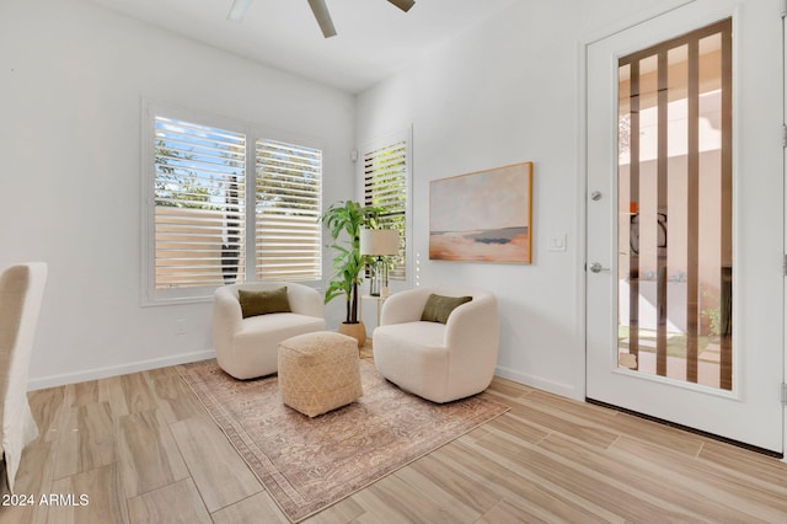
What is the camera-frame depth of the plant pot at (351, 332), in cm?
395.9
